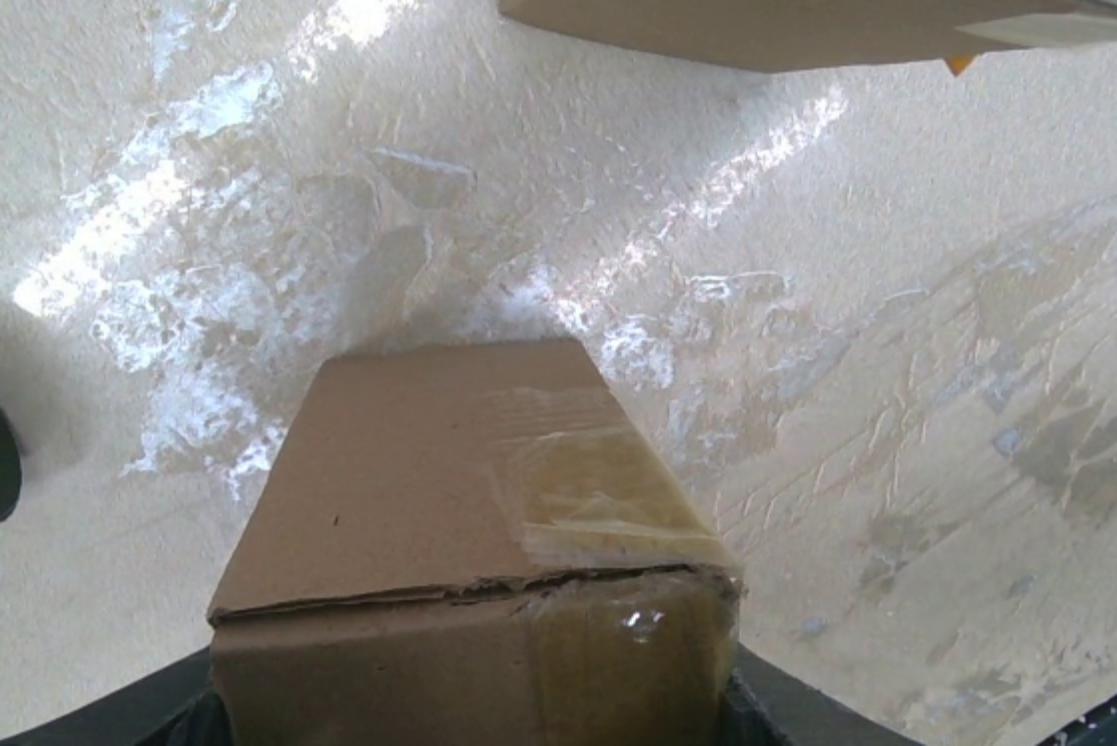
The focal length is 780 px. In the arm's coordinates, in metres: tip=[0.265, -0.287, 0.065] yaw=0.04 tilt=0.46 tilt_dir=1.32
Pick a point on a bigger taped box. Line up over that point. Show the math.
Bigger taped box: at (478, 601)
Where the gripper would land: (495, 601)
Gap right in the picture ~ -0.007 m
Gap up in the picture ~ 0.033 m
Picture right, in the arm's axes = (cos(yaw), sin(yaw)) = (cos(0.04), sin(0.04)) = (0.999, 0.040)
Picture up, in the arm's axes = (-sin(yaw), cos(yaw)) = (-0.040, 0.999)
Move = gap right * picture right + gap up * picture up = -0.007 * (0.999, 0.040) + 0.033 * (-0.040, 0.999) = (-0.008, 0.033) m
Target = tip + move = (0.265, -0.287) + (-0.008, 0.033) = (0.257, -0.254) m
Distance to move = sqrt((-0.008)**2 + 0.033**2) = 0.034 m
Lined up already (within 0.02 m)? 0.034 >= 0.02, so no
